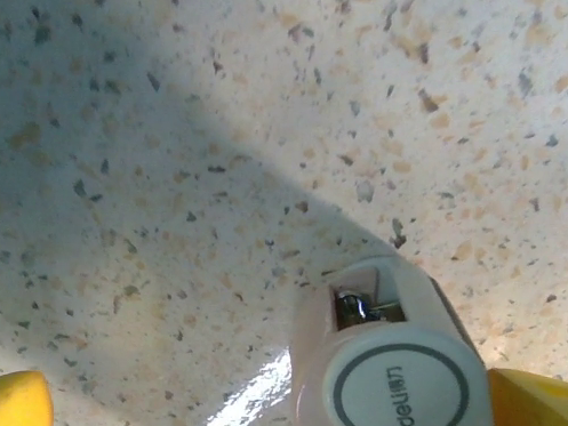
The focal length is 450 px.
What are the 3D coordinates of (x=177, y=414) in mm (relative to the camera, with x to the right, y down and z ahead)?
(-25, 48, 104)

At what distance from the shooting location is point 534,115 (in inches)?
3.39

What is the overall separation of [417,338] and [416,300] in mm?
11

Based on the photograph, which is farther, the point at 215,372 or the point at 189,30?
the point at 215,372

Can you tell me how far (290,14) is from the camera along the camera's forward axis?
0.263ft

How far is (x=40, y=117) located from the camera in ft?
0.28

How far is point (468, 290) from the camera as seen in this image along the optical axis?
9.6cm

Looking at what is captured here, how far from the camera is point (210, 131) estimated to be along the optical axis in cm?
8.6

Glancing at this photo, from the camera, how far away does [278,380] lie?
101 mm

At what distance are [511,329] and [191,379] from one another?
0.236 feet

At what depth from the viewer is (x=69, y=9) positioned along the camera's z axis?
79mm

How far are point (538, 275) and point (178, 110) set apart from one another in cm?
8.1

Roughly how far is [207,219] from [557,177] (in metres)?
0.07

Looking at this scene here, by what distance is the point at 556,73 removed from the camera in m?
0.08

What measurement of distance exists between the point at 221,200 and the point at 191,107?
0.061 feet

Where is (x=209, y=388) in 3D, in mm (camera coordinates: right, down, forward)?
(-17, 41, 102)

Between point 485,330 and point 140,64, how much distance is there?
0.09 metres

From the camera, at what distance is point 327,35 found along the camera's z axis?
0.266 ft

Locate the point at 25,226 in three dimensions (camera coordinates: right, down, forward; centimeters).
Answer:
(-5.4, 0.3, 9.0)
